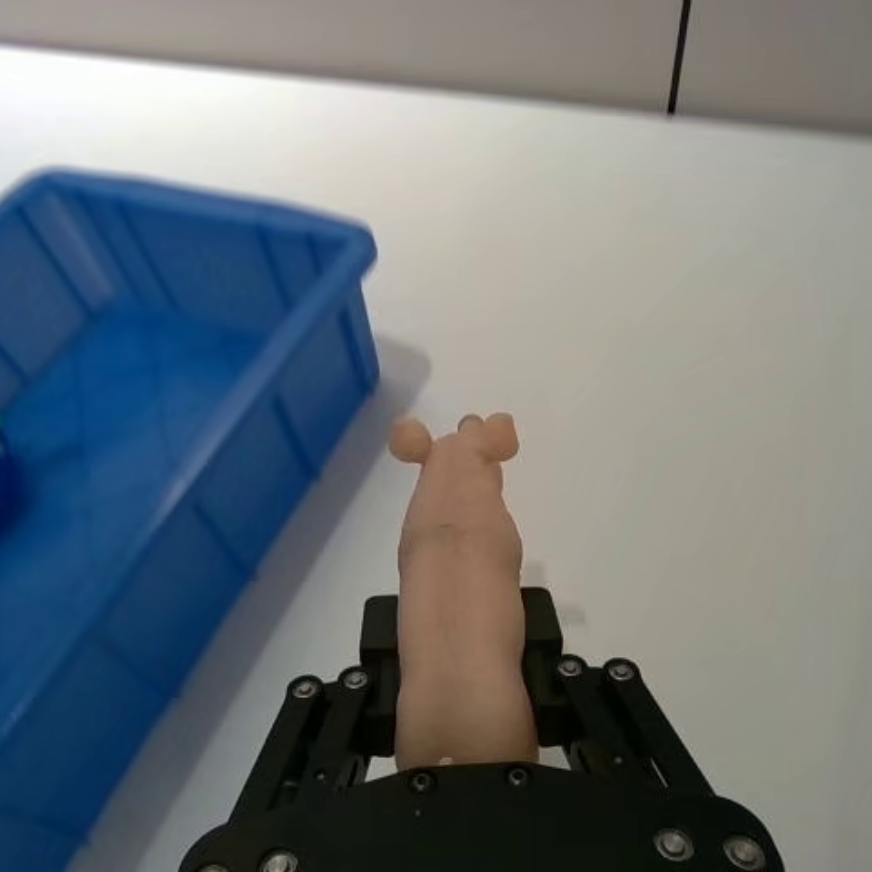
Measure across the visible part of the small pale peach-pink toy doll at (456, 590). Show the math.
Physical span ≈ 2.6 cm
Edges: (399, 593), (519, 588)
Span in the image = sqrt((519 - 399)^2 + (593 - 588)^2) = 120 px
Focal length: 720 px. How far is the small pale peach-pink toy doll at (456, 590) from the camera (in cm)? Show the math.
Distance from the camera = focal length * physical span / span in the image = 720 * 2.6 / 120 = 15.6 cm
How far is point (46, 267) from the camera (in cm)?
33.0
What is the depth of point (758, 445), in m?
0.276
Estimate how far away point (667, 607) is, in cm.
24.1
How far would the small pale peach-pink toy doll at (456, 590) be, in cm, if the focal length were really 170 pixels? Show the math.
Distance from the camera = focal length * physical span / span in the image = 170 * 2.6 / 120 = 3.7 cm
